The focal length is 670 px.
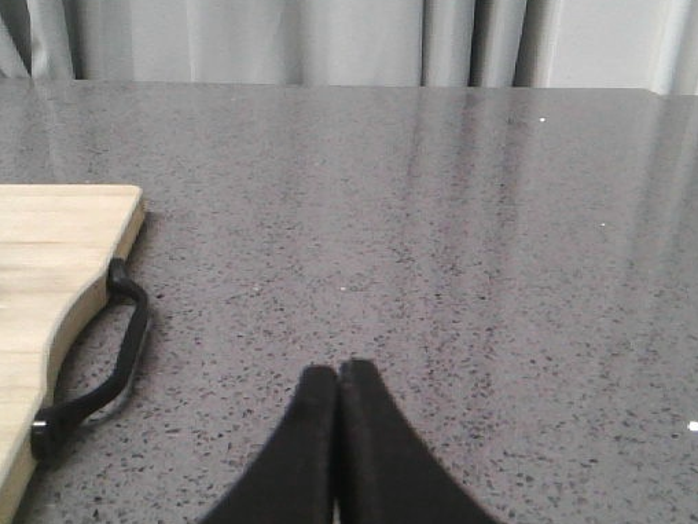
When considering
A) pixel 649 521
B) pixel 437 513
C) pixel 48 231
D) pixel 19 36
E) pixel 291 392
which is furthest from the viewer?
pixel 19 36

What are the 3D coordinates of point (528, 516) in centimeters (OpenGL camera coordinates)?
(5.3, -7.5, -20.5)

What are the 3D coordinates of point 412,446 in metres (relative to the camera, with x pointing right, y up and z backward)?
(0.008, -0.023, -0.087)

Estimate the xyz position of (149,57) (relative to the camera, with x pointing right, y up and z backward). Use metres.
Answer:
(-0.200, 0.204, -0.665)

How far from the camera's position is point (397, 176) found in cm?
44.9

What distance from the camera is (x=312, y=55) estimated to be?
672 mm

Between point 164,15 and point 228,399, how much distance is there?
0.512m

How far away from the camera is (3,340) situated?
23.7 centimetres

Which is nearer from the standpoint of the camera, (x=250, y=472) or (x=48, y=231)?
(x=250, y=472)

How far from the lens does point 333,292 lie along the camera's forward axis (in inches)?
12.30

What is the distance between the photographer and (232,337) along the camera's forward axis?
10.95 inches

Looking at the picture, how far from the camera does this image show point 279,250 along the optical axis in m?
0.348

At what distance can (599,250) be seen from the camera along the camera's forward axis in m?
0.361

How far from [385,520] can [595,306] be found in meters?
0.263

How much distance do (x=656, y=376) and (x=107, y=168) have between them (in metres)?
0.347

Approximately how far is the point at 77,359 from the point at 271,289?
8.9 cm

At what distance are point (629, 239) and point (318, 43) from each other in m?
0.403

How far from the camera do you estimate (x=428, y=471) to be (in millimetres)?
82

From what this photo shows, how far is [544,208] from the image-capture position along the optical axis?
1.345 feet

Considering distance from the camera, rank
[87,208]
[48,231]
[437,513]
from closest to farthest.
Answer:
[437,513], [48,231], [87,208]

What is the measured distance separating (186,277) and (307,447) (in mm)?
245

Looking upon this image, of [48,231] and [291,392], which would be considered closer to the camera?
[291,392]

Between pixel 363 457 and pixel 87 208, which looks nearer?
pixel 363 457
